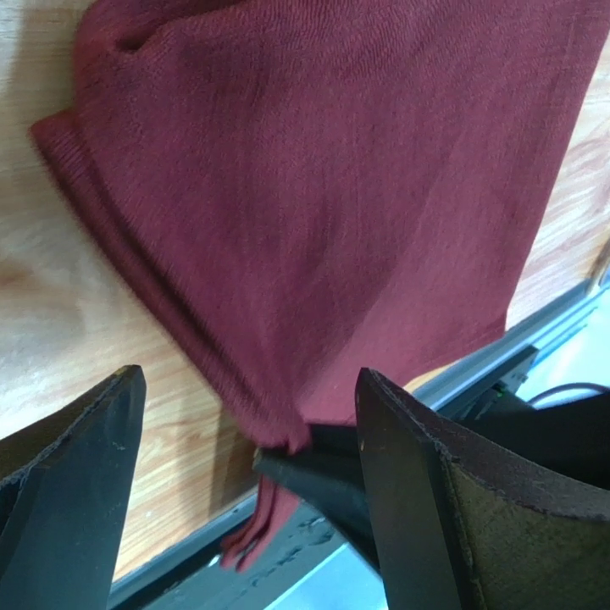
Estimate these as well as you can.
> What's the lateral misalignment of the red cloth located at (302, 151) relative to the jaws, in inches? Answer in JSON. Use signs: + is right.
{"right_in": 0.6}
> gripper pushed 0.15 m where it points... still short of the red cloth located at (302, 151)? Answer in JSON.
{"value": false}
